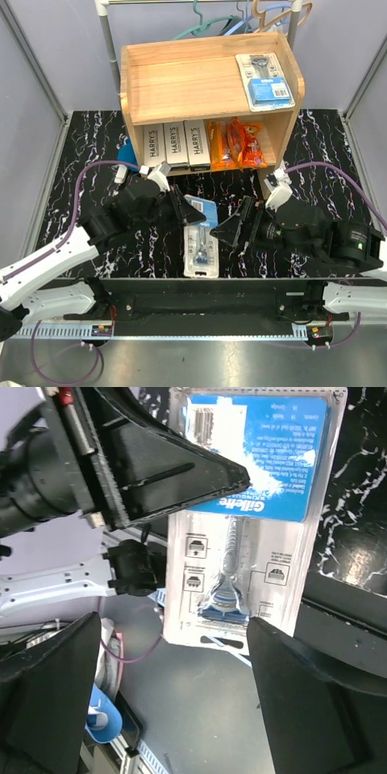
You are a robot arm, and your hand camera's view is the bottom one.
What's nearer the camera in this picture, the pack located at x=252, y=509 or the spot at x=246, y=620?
The pack located at x=252, y=509.
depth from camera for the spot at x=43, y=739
0.085 m.
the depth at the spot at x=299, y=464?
0.186 m.
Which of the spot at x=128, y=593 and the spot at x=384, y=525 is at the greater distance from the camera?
The spot at x=128, y=593.
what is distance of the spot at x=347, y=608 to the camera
0.401 m.
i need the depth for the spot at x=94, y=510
0.190 m.
